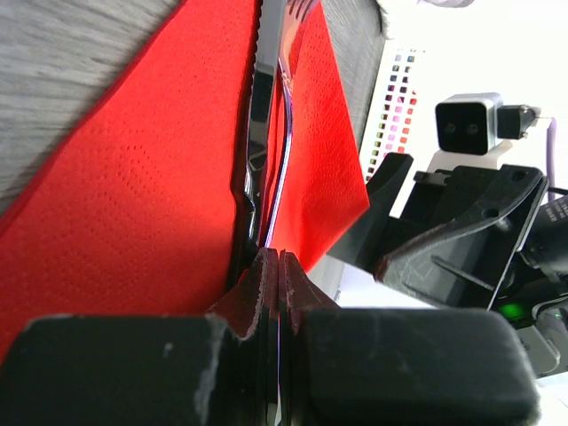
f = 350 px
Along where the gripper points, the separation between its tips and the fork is 4.3 cm.
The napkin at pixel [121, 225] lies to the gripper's left.
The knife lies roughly 4.8 cm from the fingertips.
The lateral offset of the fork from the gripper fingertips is 0.6 cm right.
